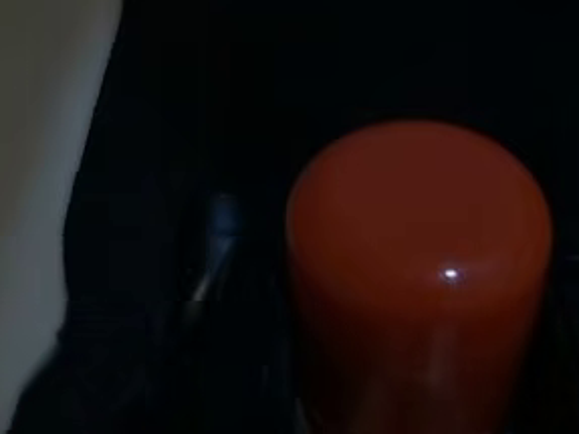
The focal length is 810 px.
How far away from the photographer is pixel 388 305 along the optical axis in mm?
69

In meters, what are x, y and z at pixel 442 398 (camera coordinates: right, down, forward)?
(0.014, 0.017, 0.076)

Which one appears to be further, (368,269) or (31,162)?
(31,162)

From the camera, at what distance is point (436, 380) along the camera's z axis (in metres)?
0.07

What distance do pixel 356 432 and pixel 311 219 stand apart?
0.078 feet

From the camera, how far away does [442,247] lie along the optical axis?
7.0 cm

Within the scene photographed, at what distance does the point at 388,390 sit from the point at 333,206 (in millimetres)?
18

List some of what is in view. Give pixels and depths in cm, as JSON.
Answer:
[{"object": "red cap", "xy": [418, 263], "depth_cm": 6.9}]

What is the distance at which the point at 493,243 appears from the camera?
0.07 m

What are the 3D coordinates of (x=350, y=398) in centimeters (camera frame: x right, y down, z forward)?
(0.6, 1.7, 7.9)

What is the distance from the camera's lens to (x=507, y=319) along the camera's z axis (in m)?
0.07

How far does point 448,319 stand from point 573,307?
0.055 feet

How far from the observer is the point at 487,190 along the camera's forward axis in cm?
7.5

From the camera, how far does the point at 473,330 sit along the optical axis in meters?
0.07

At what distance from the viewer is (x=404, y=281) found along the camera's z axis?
0.224ft

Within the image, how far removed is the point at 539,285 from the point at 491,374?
0.01 m
